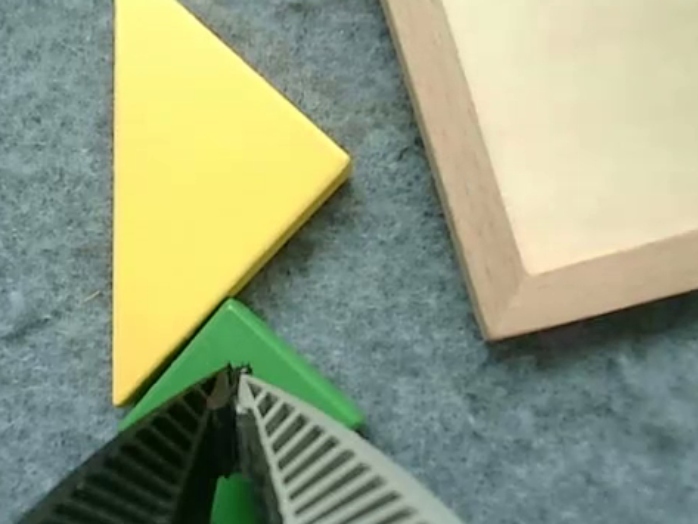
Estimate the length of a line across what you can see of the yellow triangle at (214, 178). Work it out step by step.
Actual span ≈ 4.8 cm
Edges: (113, 178), (342, 180)
Apparent span = √((342 - 113)² + (180 - 178)²) = 229 px
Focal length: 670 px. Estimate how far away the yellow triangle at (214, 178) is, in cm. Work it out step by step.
Depth = focal length · actual span / apparent span = 670 · 4.8 / 229 = 14.0 cm
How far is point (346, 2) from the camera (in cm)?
14.4
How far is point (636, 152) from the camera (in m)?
0.13
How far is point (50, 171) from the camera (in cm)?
15.4
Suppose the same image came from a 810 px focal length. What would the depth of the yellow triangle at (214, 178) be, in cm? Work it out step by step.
Depth = focal length · actual span / apparent span = 810 · 4.8 / 229 = 17.0 cm
